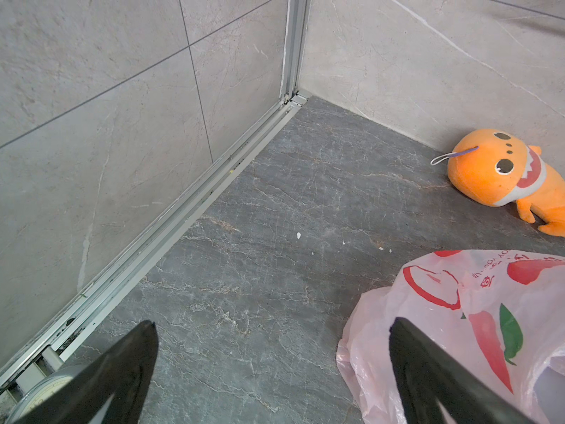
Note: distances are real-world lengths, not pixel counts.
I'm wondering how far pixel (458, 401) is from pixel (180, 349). 30.2 cm
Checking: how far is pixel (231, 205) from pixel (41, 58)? 26.6 cm
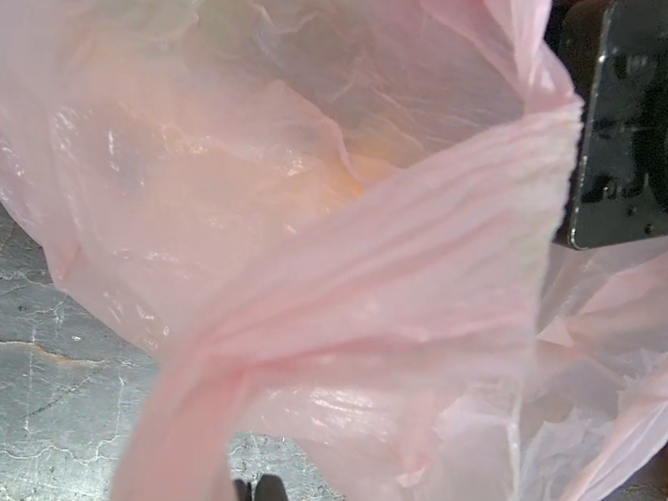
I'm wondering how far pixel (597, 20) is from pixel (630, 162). 3.8 cm
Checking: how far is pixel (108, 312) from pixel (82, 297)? 1.4 cm
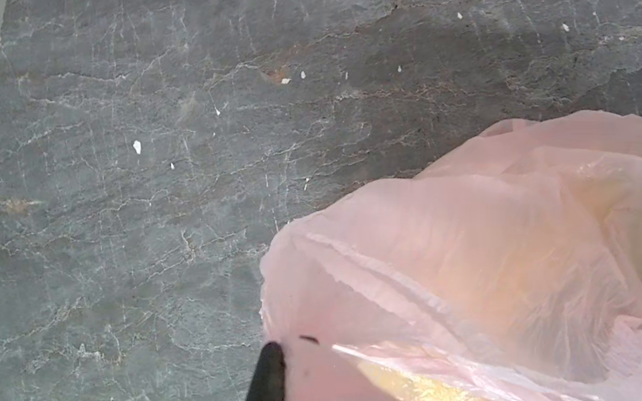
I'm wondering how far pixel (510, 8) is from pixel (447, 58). 5.7 cm
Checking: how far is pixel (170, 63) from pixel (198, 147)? 7.1 cm
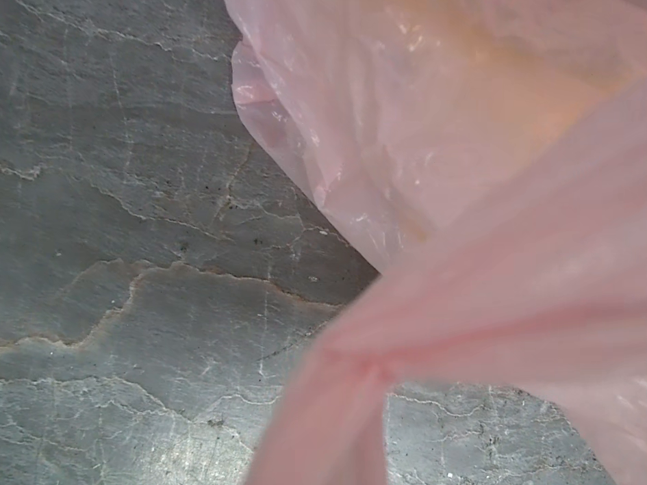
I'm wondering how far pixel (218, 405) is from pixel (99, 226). 8.0 cm
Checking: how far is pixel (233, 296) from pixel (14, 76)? 11.0 cm
